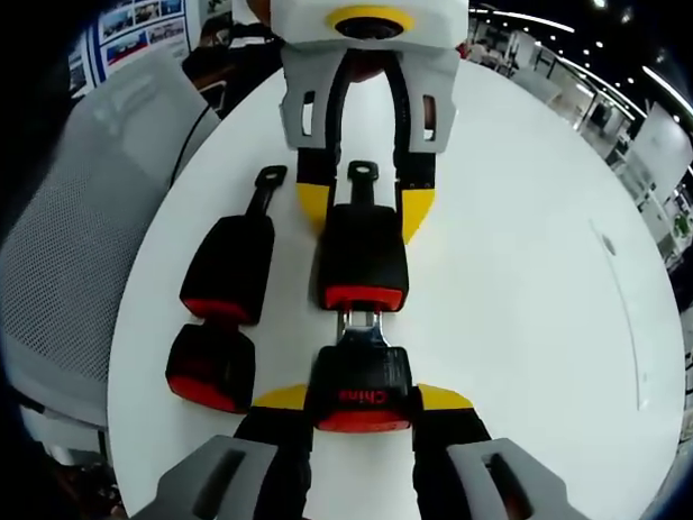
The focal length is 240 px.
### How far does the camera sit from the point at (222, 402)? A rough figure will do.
That's 10 centimetres.

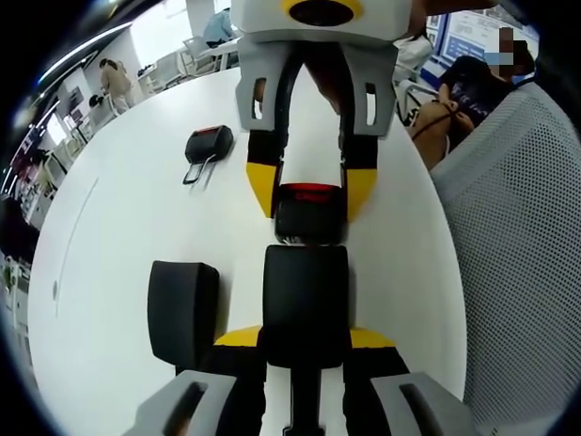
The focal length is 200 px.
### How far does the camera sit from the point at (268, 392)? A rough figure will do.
That's 10 centimetres.

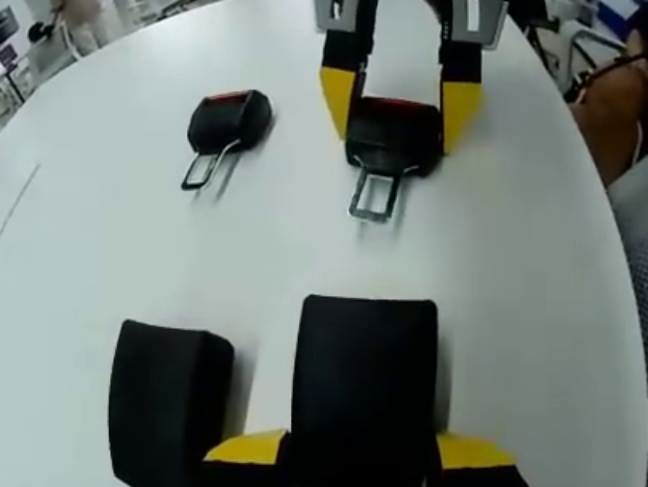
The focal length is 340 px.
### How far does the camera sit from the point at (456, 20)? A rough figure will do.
That's 14 centimetres.

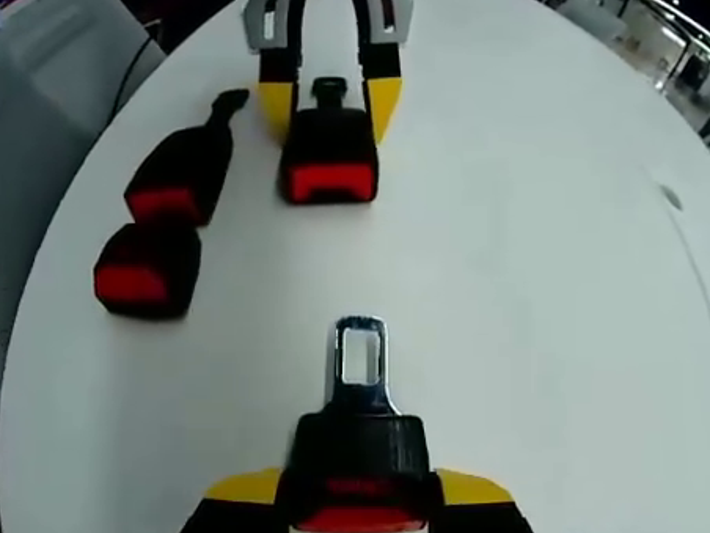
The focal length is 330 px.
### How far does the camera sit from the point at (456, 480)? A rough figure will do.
That's 8 centimetres.

